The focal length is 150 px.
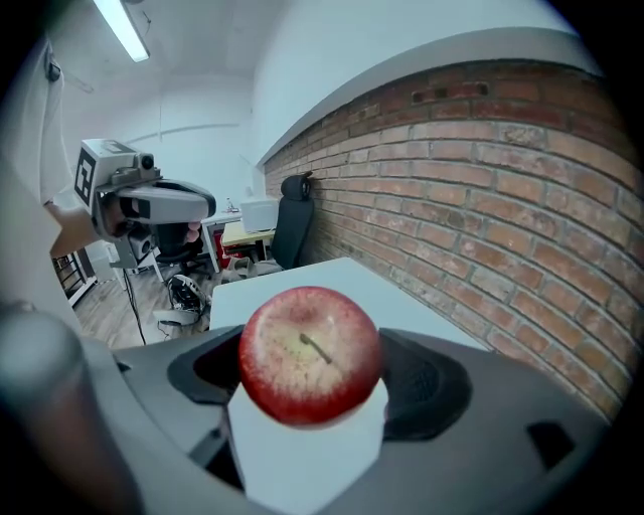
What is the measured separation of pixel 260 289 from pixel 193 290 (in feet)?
4.06

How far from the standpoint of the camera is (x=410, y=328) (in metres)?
0.35

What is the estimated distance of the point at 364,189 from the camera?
576mm

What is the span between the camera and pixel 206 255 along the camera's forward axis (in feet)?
7.14

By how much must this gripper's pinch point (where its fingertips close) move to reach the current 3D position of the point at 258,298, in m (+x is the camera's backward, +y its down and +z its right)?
(-0.353, 0.082, -0.178)

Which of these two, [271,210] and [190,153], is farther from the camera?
[190,153]

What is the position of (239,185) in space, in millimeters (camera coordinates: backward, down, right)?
(-2135, -1118, -1205)

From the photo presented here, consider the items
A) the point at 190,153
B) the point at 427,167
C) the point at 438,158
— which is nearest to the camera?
the point at 438,158

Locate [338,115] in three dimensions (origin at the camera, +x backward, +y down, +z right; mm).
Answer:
(-580, -689, 110)

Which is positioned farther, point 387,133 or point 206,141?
point 206,141

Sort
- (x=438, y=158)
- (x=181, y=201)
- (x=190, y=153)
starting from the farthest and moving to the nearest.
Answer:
(x=190, y=153)
(x=438, y=158)
(x=181, y=201)

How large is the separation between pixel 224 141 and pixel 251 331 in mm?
2793

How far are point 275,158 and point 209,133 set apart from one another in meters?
1.28

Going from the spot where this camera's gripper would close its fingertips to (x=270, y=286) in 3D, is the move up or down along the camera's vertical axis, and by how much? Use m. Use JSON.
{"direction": "down", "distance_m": 0.054}

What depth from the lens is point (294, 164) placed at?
1.15 m

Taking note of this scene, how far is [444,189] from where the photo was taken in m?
0.32

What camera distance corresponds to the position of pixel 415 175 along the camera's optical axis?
0.38m

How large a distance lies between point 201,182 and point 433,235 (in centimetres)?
273.1

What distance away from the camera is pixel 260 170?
84.12 inches

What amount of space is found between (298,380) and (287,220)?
40.54 inches

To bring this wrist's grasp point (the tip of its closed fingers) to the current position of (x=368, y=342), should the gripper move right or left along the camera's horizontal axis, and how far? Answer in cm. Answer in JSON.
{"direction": "right", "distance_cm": 3.2}

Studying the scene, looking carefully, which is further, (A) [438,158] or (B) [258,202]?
(B) [258,202]

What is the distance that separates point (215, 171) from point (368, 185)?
2.39 m

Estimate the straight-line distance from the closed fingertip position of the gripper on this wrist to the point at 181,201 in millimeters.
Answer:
165

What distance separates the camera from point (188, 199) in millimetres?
119

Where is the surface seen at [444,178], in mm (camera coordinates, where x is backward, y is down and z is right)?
(-310, -209, 344)

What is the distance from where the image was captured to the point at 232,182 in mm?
2068
